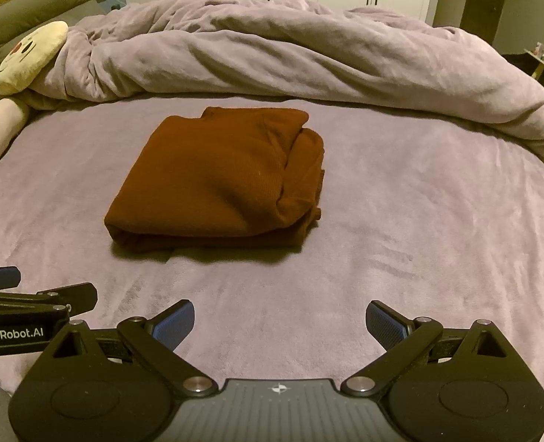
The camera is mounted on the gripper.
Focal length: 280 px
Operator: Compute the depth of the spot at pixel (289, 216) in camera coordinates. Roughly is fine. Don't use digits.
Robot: twenty-five centimetres
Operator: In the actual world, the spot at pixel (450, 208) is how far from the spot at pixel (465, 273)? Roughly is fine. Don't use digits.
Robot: ten centimetres
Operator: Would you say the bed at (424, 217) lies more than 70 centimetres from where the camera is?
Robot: nope
